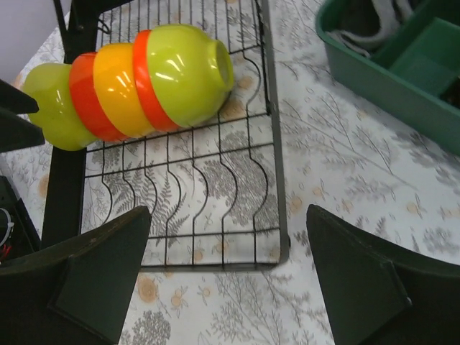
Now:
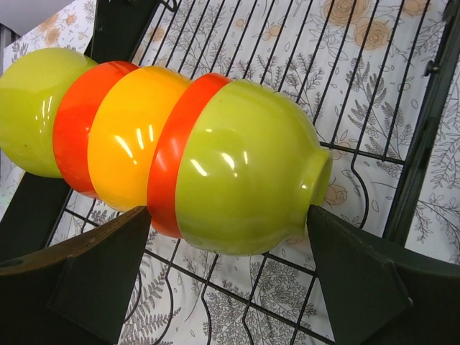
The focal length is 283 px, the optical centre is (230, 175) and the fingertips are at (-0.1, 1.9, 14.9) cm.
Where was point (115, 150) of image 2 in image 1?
[112, 93]
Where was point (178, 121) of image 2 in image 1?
[137, 57]
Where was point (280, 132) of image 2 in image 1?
[189, 38]
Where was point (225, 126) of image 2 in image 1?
[161, 46]
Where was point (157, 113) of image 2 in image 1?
[124, 63]
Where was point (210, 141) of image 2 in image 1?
[158, 59]
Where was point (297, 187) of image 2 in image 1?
[208, 58]
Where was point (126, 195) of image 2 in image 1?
[132, 114]
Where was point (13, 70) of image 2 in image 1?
[28, 81]
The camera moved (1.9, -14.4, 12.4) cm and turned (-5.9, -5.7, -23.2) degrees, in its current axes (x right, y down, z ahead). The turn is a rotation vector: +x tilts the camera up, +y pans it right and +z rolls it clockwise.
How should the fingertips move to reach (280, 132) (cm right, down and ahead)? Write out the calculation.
Same point in image 1: (189, 38)
Lens distortion: small
With the camera's turn undone = (189, 38) rotated by (5.9, 5.7, 23.2) degrees = (282, 1)
Parallax in y = 1 - 132 = -131 px
Pixels from centre = 1 - 175 = -174 px
Depth = (focal length × move down - pixels from centre × move ahead) / parallax = (283 × (-14.4) - (-174) × 12.4) / (-131) = (-4075.2 - (-2157.6)) / (-131) = -1917.6 / (-131) = 14.6 cm
Right of the camera = (x - centre x) × depth / focal length = (280 - 230) × 14.6 / 283 = 2.6 cm
Down from the camera = (y - centre y) × depth / focal length = (132 - 175) × 14.6 / 283 = -2.2 cm
Offset = (right, down, depth) - fingertips = (2.6, -2.2, 14.6) - (-0.1, 1.9, 14.9) = (2.7, -4.1, -0.3) cm
Between the fingers? no
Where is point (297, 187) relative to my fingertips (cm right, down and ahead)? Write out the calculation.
Same point in image 1: (208, 58)
Lens distortion: small
With the camera's turn undone = (208, 58) rotated by (5.9, 5.7, 23.2) degrees = (292, 29)
Parallax in y = 29 - 187 = -158 px
Pixels from centre = 29 - 175 = -146 px
Depth = (focal length × move down - pixels from centre × move ahead) / parallax = (283 × (-14.4) - (-146) × 12.4) / (-158) = (-4075.2 - (-1810.4)) / (-158) = -2264.8 / (-158) = 14.3 cm
Right of the camera = (x - centre x) × depth / focal length = (297 - 230) × 14.3 / 283 = 3.4 cm
Down from the camera = (y - centre y) × depth / focal length = (187 - 175) × 14.3 / 283 = 0.6 cm
Offset = (right, down, depth) - fingertips = (3.4, 0.6, 14.3) - (-0.1, 1.9, 14.9) = (3.5, -1.3, -0.6) cm
Between the fingers? maybe
